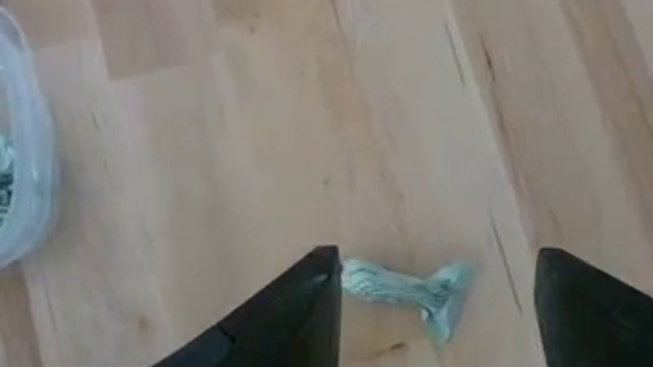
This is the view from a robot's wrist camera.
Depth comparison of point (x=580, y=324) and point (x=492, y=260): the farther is point (x=492, y=260).
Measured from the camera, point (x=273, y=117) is 23.4 cm away.
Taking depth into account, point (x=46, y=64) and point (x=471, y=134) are 16.3 cm apart.
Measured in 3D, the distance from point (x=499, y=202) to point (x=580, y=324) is 15.0 cm.
